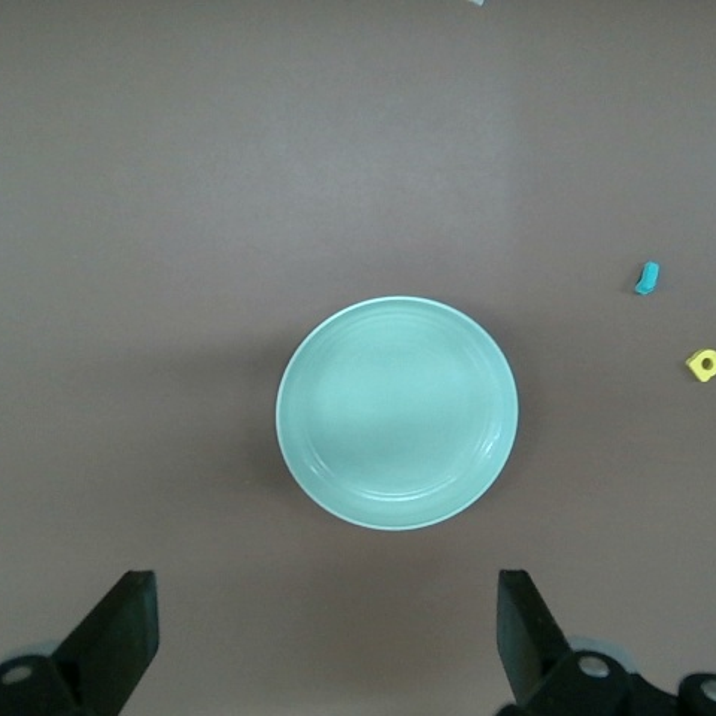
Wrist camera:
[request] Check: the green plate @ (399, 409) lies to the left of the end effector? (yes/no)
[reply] no
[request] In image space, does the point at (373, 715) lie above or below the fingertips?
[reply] below
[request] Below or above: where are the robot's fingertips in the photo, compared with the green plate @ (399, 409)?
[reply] below
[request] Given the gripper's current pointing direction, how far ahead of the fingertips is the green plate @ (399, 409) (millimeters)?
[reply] 326 millimeters
